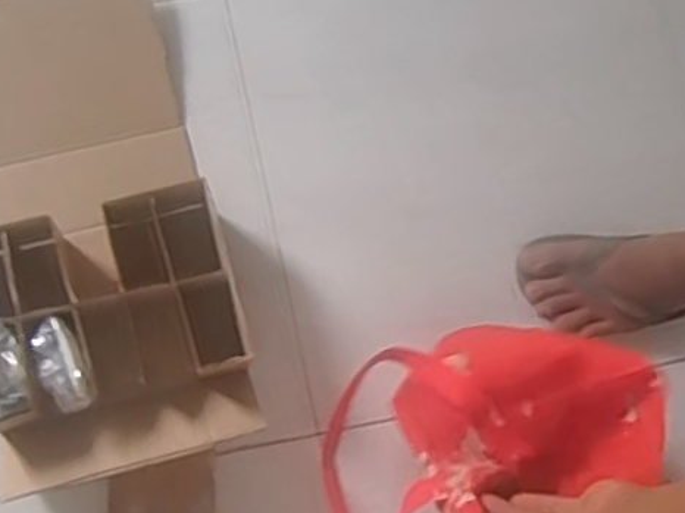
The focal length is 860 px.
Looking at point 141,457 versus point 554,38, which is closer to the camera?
point 141,457

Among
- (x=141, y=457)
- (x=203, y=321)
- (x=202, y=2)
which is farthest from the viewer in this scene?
(x=202, y=2)

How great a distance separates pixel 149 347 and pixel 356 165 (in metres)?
0.300

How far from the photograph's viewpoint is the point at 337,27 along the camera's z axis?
0.968 meters

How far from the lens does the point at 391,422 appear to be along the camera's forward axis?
87.0 cm

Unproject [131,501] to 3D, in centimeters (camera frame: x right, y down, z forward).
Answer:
(-20.0, 23.3, 79.9)

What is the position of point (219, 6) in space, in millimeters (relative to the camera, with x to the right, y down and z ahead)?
(-137, -278, 937)

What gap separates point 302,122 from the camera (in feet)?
3.075

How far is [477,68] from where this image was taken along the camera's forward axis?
38.88 inches

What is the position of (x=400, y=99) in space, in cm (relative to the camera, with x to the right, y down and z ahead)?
(6.3, -17.6, 96.6)

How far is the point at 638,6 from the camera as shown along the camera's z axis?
1.040 metres

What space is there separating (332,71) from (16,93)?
346 millimetres

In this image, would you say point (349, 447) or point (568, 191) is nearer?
point (349, 447)

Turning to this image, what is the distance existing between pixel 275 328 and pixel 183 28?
1.128 ft

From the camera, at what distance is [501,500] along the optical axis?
25.13 inches

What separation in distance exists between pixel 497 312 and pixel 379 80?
28.6 centimetres

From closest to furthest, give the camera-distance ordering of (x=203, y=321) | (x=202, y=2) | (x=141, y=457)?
(x=141, y=457) → (x=203, y=321) → (x=202, y=2)

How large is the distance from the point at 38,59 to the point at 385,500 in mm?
578

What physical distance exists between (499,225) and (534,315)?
10.6 centimetres

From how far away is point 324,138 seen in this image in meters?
0.941

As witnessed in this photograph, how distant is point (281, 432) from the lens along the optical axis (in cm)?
84.8

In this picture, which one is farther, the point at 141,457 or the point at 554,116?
the point at 554,116

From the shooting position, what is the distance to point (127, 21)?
901mm
